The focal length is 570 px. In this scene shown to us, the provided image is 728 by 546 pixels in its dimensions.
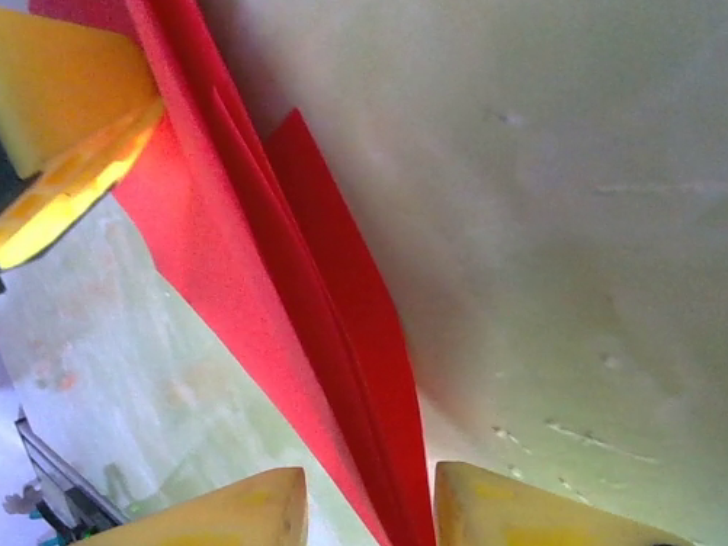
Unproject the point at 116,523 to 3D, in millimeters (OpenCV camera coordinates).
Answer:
(-166, 168, 376)

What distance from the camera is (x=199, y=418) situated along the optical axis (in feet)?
0.645

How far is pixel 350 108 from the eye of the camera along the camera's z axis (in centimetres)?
9.6

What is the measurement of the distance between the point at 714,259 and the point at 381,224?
0.052 meters

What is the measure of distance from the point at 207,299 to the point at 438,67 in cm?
9.7

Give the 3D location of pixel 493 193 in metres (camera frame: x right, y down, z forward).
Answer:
(0.019, -0.011, 0.081)

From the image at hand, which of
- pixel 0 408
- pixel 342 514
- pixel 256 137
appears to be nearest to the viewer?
pixel 256 137

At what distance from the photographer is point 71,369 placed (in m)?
0.324

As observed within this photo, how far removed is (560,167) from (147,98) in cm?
9.7

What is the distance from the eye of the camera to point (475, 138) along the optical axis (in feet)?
0.263

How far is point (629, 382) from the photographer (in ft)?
0.247

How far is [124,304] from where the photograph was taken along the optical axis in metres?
0.216

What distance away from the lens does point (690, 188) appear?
62mm

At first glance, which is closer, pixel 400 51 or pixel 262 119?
pixel 400 51

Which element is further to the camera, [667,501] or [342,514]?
[342,514]

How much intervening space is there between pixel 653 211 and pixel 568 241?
0.46 inches

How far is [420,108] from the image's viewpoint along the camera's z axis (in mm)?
86

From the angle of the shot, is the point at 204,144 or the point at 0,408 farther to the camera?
the point at 0,408

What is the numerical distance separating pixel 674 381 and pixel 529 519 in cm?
2.5

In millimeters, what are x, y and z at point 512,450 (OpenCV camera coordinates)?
(25, 30, 95)

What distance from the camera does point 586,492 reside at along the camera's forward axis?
8.7cm

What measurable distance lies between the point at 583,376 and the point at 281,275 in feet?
0.173

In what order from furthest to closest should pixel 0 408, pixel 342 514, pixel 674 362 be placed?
pixel 0 408 → pixel 342 514 → pixel 674 362
